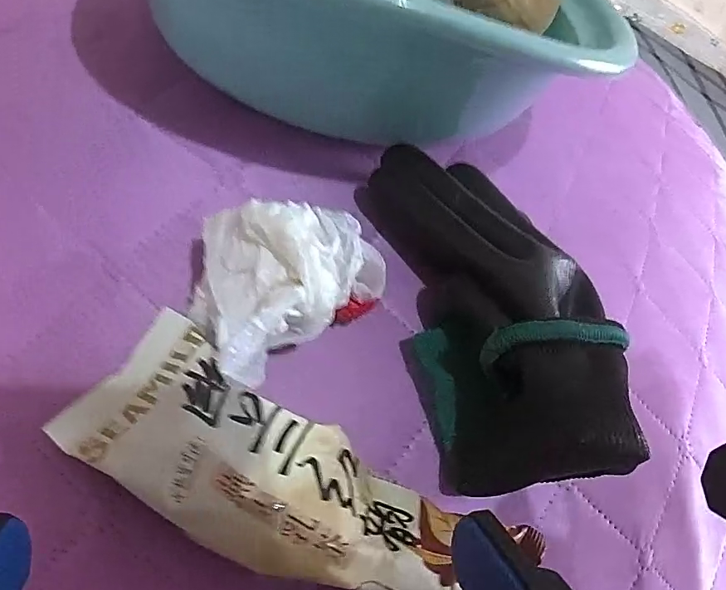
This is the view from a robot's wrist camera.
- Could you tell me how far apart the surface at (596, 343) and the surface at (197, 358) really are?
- They're about 125 mm apart.
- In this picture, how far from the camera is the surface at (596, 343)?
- Roughly 153 mm from the viewpoint.
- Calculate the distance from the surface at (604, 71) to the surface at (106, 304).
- I get 198 mm.
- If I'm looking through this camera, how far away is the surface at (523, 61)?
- Maybe 145 mm.
